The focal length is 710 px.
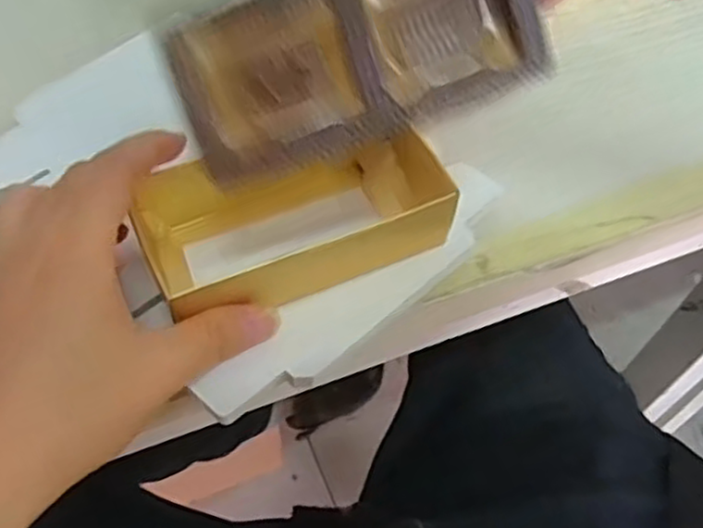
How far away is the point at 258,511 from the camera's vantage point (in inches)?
37.62

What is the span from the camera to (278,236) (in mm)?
326

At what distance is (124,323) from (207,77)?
0.257 ft

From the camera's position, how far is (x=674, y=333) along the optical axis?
2.083 feet

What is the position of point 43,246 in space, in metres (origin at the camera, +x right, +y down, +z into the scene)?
(-0.096, -0.004, 0.225)

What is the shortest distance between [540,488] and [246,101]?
0.296 m

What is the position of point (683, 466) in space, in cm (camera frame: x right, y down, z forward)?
(21.0, 12.9, 43.7)

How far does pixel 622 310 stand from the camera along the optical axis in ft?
3.897

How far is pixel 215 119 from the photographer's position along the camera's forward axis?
8.55 inches

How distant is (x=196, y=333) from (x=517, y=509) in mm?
241

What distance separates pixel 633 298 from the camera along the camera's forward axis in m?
1.174

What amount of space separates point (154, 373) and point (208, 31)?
104mm

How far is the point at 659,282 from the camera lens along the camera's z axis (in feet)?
3.713

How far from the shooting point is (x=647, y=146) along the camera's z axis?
13.89 inches

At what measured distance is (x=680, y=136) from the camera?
35.4cm

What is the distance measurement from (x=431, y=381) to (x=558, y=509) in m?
0.148

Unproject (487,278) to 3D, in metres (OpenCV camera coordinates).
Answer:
(0.058, 0.007, 0.303)
